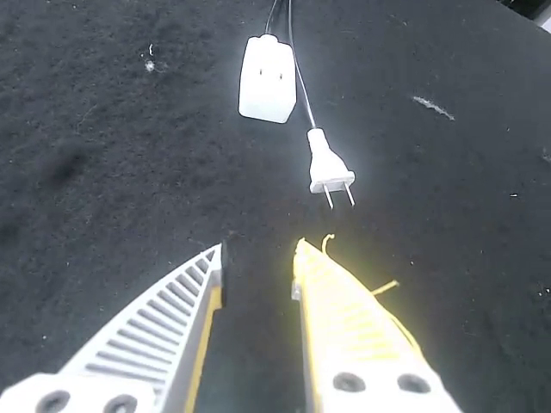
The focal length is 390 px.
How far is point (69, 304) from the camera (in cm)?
16.7
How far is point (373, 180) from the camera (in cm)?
23.7
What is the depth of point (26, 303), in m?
0.16
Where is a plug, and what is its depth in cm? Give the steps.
Pixel: (330, 169)
Endpoints: (310, 169), (346, 167)
Size in pixels = sqrt((346 - 310)**2 + (169 - 167)**2) = 36 px
Actual size ~ 2.0 cm
Distance = focal length * actual size / size in pixels = 390 * 2.0 / 36 = 21.7 cm
